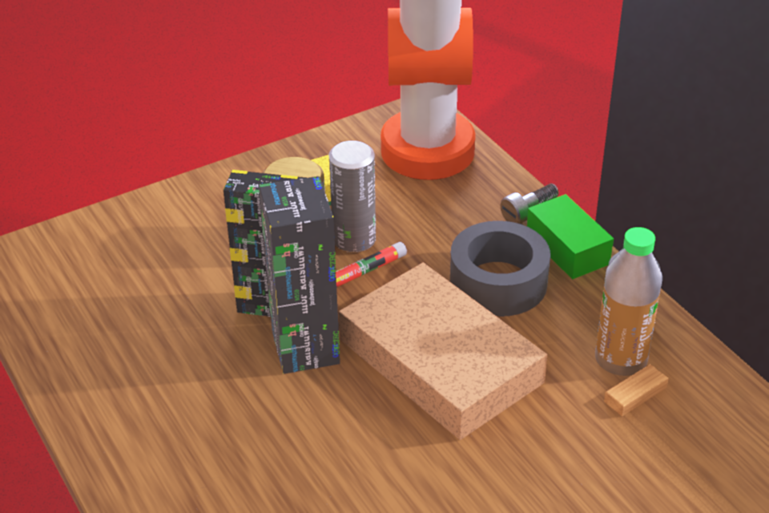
**How far back from the lens is the can near (352, 195) (m)? Tell me briefly.**
Its depth is about 1.51 metres.

**What distance separates the box near (300, 272) from the camera (m)? Tell me briefly.**
Roughly 1.33 metres.

**Tell me the distance from the viewpoint to the spot at pixel (237, 430). Answer in m. Tell me briefly.**
Close to 1.36 metres.

**Do you think the block near (636, 389) or the spot at pixel (54, 495) is closer to the camera? Tell me briefly.**
Looks like the block near (636, 389).

**what depth is the spot at pixel (18, 377) at
Answer in m. Tell me briefly.**
Somewhere near 1.42 metres.

**What distance separates the spot at pixel (578, 271) from the camera (m)? Tell me briefly.**
Estimated at 1.53 metres.

**Which one is deeper in the image, the spot at pixel (217, 203) or the spot at pixel (617, 276)? Tell me briefly.**
The spot at pixel (217, 203) is deeper.

**For this image, determine the depth of the spot at pixel (348, 130). Answer in m. Tell me briefly.**
Its depth is about 1.77 metres.

